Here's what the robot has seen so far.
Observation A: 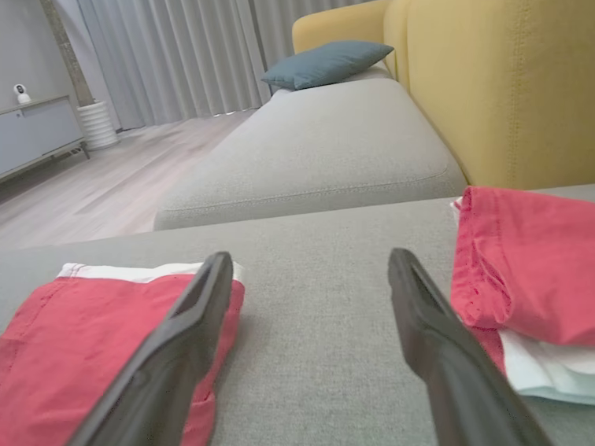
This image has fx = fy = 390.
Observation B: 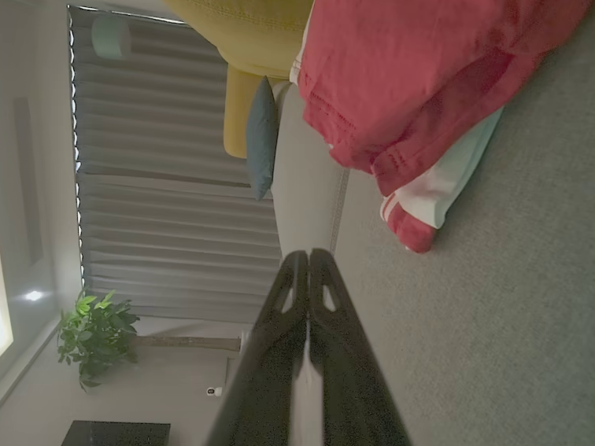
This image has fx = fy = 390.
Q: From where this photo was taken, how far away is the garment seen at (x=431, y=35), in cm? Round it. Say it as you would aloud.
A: sixteen centimetres
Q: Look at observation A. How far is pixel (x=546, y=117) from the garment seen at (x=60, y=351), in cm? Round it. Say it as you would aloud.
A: fifty-six centimetres
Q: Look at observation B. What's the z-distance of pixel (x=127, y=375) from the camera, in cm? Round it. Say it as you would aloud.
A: three hundred forty-five centimetres
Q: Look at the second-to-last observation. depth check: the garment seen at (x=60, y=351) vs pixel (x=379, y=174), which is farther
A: pixel (x=379, y=174)
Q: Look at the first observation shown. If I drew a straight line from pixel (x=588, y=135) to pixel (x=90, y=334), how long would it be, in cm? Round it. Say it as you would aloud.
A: fifty-seven centimetres
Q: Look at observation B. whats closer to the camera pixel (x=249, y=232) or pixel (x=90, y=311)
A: pixel (x=90, y=311)
